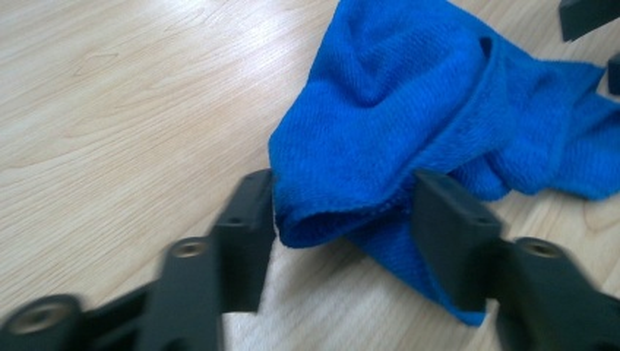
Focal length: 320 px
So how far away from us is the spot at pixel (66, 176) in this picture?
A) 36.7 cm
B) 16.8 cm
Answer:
B
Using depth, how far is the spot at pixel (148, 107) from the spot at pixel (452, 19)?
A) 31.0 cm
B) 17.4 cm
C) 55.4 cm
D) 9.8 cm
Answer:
B
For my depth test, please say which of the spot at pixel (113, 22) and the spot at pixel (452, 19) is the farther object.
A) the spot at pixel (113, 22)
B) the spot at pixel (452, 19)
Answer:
A
